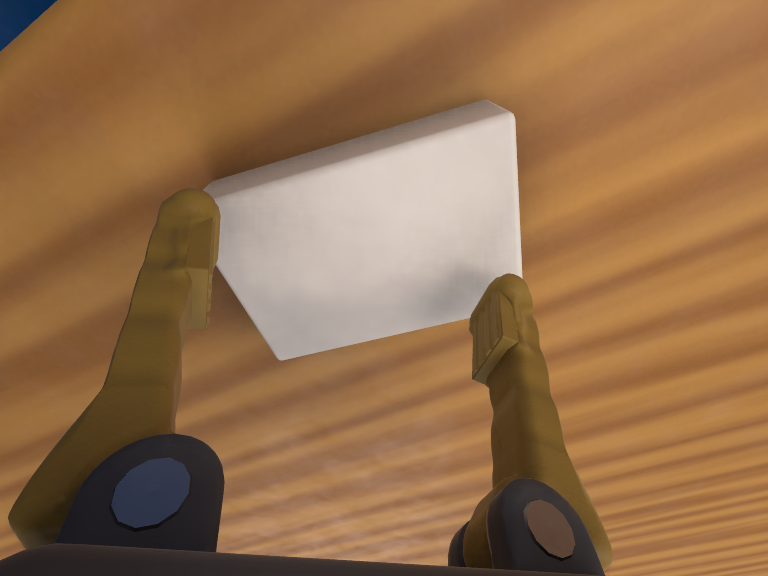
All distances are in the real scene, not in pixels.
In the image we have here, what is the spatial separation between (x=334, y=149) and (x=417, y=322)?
0.288ft

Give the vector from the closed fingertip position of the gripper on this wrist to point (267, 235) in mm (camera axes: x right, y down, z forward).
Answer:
(-38, -13, 7)

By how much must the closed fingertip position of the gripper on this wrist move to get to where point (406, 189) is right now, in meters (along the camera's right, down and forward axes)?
(0.018, -0.029, -0.002)

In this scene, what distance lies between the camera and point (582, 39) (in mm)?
137

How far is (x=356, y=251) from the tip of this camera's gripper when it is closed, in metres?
0.01

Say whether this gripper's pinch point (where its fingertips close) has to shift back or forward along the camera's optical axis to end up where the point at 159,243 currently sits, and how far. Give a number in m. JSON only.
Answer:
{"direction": "back", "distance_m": 0.042}

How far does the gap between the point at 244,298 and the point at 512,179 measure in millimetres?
125

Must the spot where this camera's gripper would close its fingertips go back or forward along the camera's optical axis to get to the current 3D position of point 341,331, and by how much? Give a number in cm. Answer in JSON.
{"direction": "forward", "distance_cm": 3.9}

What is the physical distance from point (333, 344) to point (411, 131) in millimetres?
106

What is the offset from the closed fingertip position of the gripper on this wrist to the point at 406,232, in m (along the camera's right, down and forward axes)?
(0.018, -0.014, 0.009)

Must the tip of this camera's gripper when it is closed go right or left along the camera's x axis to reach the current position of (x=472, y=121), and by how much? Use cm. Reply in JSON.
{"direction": "right", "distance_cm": 4.0}

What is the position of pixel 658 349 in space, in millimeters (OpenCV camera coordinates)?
(191, 43, 243)

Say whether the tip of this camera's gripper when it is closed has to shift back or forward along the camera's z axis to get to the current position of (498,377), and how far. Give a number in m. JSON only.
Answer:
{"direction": "back", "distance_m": 0.026}

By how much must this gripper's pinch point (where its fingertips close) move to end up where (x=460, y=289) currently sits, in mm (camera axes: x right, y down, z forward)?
(45, 9, 27)

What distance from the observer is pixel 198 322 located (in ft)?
0.32

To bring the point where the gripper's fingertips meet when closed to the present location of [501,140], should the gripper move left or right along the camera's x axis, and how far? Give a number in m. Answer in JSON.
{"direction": "right", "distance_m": 0.051}

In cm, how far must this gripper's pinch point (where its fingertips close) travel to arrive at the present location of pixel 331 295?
3.2

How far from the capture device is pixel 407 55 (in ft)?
0.45

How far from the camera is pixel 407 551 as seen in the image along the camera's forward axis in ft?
1.45

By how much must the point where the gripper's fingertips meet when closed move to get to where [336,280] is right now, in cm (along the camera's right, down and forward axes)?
(-1.2, 0.5, 2.1)
